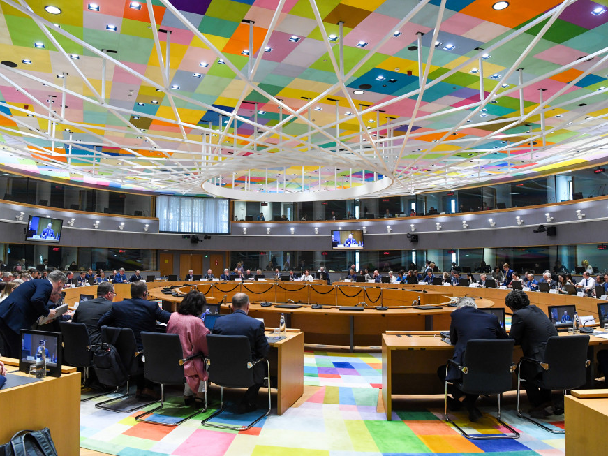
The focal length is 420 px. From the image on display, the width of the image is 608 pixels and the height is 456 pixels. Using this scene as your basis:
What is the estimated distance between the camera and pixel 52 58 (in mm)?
8154

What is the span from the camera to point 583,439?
2634mm

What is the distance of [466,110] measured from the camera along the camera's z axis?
36.6 feet

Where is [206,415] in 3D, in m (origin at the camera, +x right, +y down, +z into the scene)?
(-1.07, 2.08, 4.64)

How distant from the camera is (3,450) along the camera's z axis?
2.60m

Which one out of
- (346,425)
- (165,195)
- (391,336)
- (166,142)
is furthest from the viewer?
(165,195)

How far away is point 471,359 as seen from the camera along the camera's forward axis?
4.20 meters

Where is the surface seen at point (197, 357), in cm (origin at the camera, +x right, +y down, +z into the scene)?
(-119, 146, 472)

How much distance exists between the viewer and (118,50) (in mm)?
7943

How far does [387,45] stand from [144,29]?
14.0 ft

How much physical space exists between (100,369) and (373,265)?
1907cm

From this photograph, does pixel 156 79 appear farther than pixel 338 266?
No

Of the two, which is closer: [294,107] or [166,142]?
[294,107]

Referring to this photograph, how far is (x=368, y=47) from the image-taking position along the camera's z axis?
25.5 ft

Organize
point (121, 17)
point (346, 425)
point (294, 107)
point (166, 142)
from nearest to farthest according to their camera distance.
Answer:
point (346, 425), point (121, 17), point (294, 107), point (166, 142)

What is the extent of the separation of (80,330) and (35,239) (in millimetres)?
14848

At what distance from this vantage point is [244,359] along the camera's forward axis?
14.3 feet

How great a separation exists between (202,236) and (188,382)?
19127 millimetres

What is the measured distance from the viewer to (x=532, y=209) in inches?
687

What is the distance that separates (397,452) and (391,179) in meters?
11.0

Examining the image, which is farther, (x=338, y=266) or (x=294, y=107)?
(x=338, y=266)

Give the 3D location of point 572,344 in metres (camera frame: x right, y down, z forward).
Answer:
(2.76, 1.20, 4.29)

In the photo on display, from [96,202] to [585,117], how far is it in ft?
67.9
